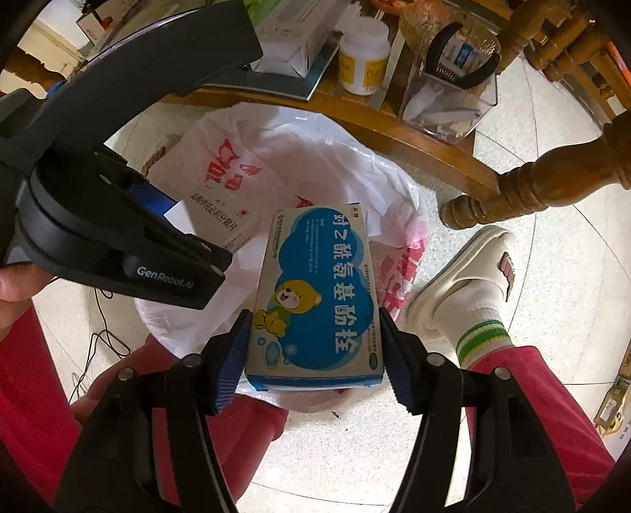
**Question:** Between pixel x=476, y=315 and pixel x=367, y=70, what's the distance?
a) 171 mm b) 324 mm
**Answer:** b

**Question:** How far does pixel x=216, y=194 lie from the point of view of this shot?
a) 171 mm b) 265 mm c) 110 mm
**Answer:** a

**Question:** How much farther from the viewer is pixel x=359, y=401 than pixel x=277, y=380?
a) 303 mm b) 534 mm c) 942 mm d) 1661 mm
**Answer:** a

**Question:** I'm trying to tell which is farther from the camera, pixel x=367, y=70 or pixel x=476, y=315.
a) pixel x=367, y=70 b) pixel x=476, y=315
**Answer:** b

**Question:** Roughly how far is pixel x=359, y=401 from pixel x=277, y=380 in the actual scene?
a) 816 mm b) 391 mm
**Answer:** b

